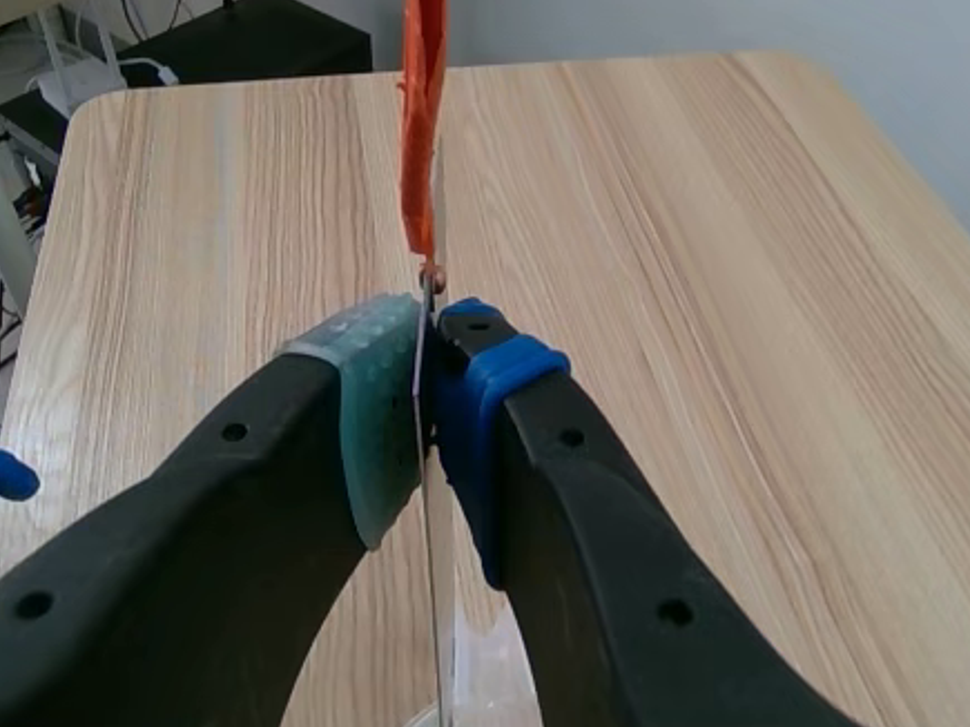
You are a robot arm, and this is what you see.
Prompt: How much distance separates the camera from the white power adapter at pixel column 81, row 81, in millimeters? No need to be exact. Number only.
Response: 1108

